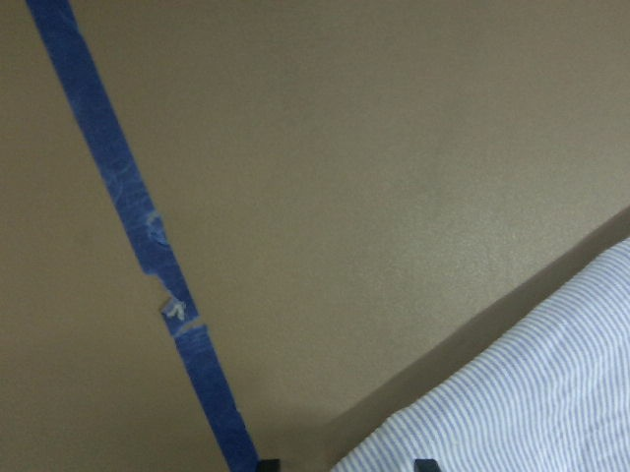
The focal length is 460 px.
So how far away from us is the surface at (241, 350) in this picture (cm)? Tell me briefly.
The depth is 14.9 centimeters.
So how far away from us is the surface at (562, 446) in this picture (cm)? Tell me briefly.
The depth is 18.6 centimeters.
So how far away from us is the surface at (532, 49) in this picture (cm)? Tell me briefly.
The depth is 17.6 centimeters.
So how far away from us is the surface at (402, 174) in this picture (cm)? Tell me briefly.
The depth is 16.2 centimeters.
So how far away from us is the surface at (103, 181) in this picture (cm)? Tell me briefly.
The depth is 13.0 centimeters.
